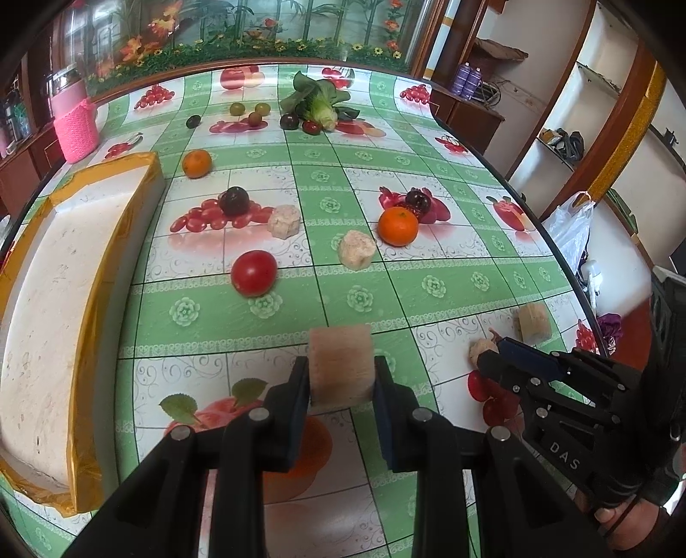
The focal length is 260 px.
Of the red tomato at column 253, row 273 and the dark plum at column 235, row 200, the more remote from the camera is the dark plum.
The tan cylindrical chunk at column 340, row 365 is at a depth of 10.1 centimeters.
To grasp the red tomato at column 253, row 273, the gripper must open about 3.0 centimeters.
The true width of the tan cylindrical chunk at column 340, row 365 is 2.6 centimeters.
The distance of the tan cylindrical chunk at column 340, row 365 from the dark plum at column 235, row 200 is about 16.4 centimeters.
